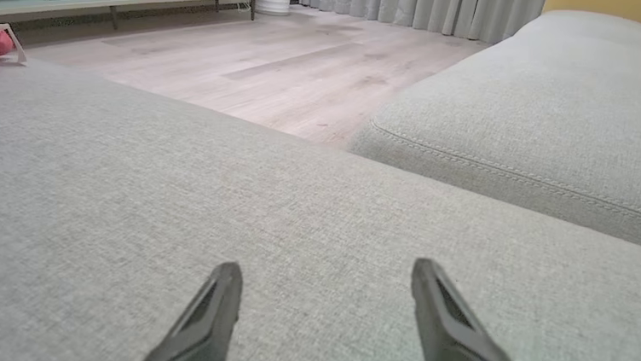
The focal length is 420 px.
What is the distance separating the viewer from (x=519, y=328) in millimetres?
137

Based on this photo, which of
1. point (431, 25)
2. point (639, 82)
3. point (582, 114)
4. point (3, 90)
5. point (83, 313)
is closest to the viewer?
point (83, 313)

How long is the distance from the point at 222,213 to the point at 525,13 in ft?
11.340

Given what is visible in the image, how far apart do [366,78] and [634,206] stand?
5.537 feet

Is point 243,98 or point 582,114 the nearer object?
point 582,114

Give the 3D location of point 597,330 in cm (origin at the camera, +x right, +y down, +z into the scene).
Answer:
(9.9, 5.3, 14.2)

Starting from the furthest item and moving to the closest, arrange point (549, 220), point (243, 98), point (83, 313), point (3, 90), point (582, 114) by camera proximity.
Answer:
point (243, 98) > point (582, 114) > point (3, 90) > point (549, 220) > point (83, 313)

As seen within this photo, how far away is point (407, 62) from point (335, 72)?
1.726 ft

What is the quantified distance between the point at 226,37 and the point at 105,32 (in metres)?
0.603

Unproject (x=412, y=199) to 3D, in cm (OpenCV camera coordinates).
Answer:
(4.9, 1.0, 22.9)

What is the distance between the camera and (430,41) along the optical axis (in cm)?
301.7

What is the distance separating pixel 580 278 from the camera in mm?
174

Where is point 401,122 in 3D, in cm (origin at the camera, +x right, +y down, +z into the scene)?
(8.6, -6.0, 46.1)

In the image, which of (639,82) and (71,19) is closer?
(639,82)

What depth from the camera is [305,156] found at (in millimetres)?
266

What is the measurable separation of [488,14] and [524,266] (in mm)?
3450

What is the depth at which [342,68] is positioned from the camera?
2.064m

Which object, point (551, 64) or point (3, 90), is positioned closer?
point (3, 90)

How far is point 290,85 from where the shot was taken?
5.661 ft

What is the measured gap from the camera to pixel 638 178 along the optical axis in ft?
1.214

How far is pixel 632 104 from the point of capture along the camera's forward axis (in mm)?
512

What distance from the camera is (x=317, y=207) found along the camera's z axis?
0.652ft

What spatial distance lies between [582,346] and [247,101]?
1.470 metres
